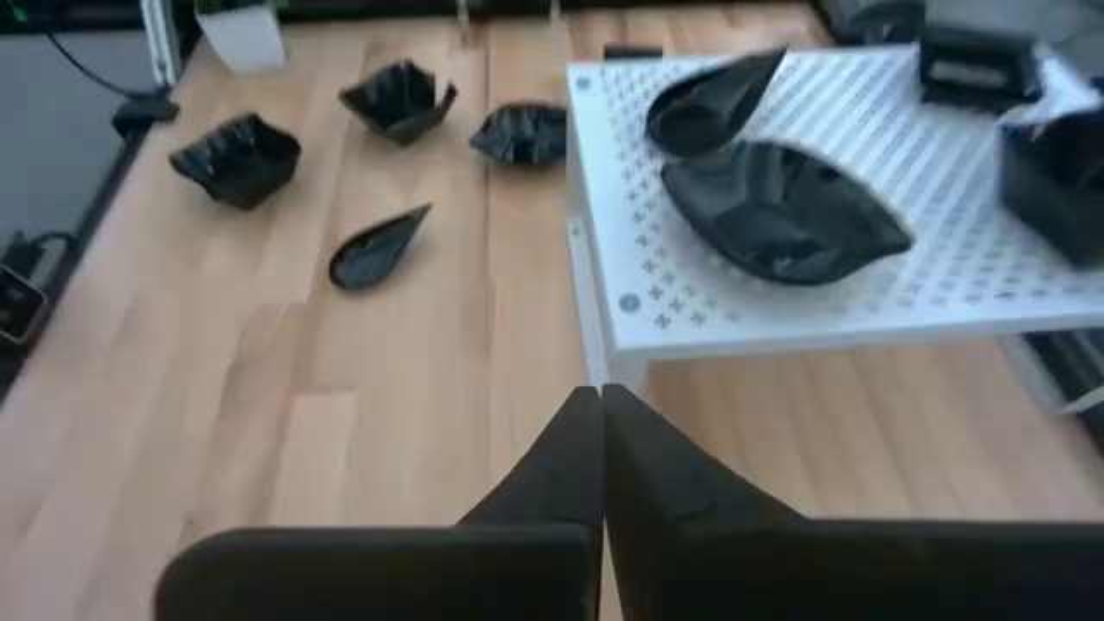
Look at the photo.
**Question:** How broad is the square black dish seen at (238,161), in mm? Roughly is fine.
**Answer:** 84 mm

